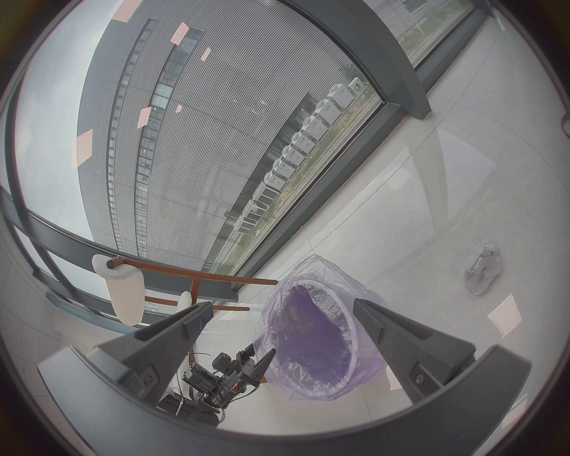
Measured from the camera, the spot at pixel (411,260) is 316 millimetres away.
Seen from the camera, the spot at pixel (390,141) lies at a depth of 427 millimetres.
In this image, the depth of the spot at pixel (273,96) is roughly 391 millimetres.
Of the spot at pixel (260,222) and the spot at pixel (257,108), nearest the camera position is the spot at pixel (257,108).
